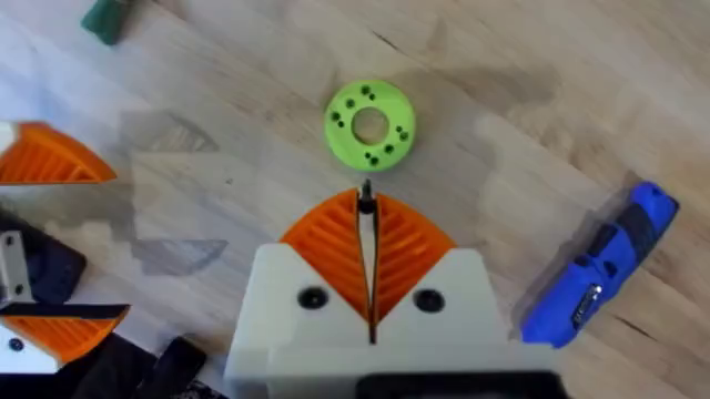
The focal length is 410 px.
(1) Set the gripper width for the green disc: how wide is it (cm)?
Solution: about 9 cm
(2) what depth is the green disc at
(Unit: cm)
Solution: about 41 cm
